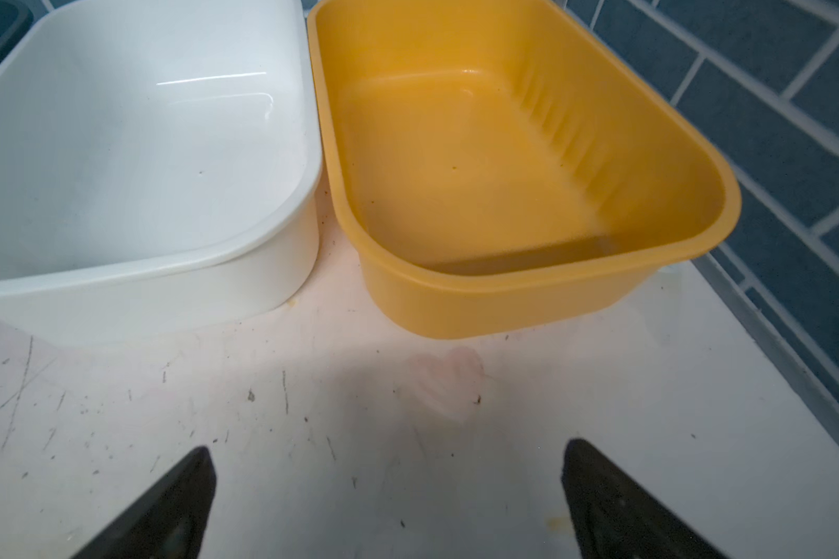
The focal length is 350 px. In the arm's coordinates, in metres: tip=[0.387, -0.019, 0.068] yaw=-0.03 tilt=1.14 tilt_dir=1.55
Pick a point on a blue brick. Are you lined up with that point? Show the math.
Blue brick: at (765, 33)
Going straight down, the gripper lands at: (383, 493)
Offset right in the image ~ 0.235 m
Offset up in the image ~ 0.212 m
Image right, in the arm's axes = (cos(yaw), sin(yaw)) = (cos(-0.03), sin(-0.03)) = (1.000, -0.030)
Image up, in the arm's axes = (-sin(yaw), cos(yaw)) = (0.030, 1.000)
Move = offset right * image right + offset up * image up = 0.235 * (1.000, -0.030) + 0.212 * (0.030, 1.000) = (0.241, 0.205) m
Goal = tip + move = (0.387, -0.019) + (0.241, 0.205) = (0.628, 0.186) m
Length of the move = sqrt(0.241**2 + 0.205**2) = 0.316 m
Lined up (within 0.02 m)? 0.316 >= 0.02, so no
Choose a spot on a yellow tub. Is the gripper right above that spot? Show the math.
Yellow tub: at (524, 182)
Going straight down, the gripper lands at: (383, 493)
Offset right in the image ~ 0.098 m
Offset up in the image ~ 0.167 m
Image right, in the arm's axes = (cos(yaw), sin(yaw)) = (cos(-0.03), sin(-0.03)) = (1.000, -0.030)
Image up, in the arm's axes = (-sin(yaw), cos(yaw)) = (0.030, 1.000)
Move = offset right * image right + offset up * image up = 0.098 * (1.000, -0.030) + 0.167 * (0.030, 1.000) = (0.103, 0.164) m
Goal = tip + move = (0.387, -0.019) + (0.103, 0.164) = (0.490, 0.145) m
Length of the move = sqrt(0.103**2 + 0.164**2) = 0.194 m
Lined up (within 0.02 m)? 0.194 >= 0.02, so no
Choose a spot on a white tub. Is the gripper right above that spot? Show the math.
White tub: at (101, 210)
Going straight down, the gripper lands at: (383, 493)
Offset right in the image ~ -0.173 m
Offset up in the image ~ 0.141 m
Image right, in the arm's axes = (cos(yaw), sin(yaw)) = (cos(-0.03), sin(-0.03)) = (1.000, -0.030)
Image up, in the arm's axes = (-sin(yaw), cos(yaw)) = (0.030, 1.000)
Move = offset right * image right + offset up * image up = -0.173 * (1.000, -0.030) + 0.141 * (0.030, 1.000) = (-0.169, 0.146) m
Goal = tip + move = (0.387, -0.019) + (-0.169, 0.146) = (0.218, 0.127) m
Length of the move = sqrt((-0.169)**2 + 0.146**2) = 0.223 m
Lined up (within 0.02 m)? 0.223 >= 0.02, so no
